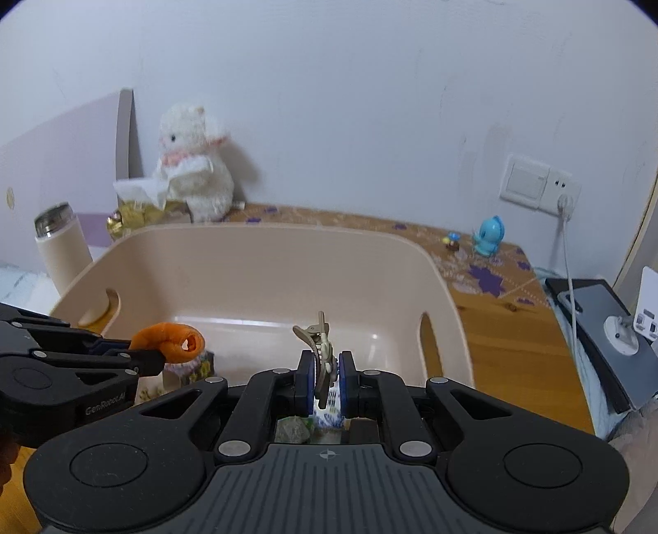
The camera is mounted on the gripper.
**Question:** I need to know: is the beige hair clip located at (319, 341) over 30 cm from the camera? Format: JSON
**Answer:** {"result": false}

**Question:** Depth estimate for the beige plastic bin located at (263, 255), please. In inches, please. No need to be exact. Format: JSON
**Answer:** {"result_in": 11}

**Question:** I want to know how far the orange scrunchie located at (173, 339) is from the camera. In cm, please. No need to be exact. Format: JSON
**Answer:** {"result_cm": 19}

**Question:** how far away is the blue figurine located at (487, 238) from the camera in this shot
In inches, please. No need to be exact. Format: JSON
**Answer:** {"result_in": 18}

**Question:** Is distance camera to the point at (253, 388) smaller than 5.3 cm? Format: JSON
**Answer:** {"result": false}

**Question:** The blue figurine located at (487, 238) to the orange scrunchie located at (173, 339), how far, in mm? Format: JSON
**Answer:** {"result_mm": 479}

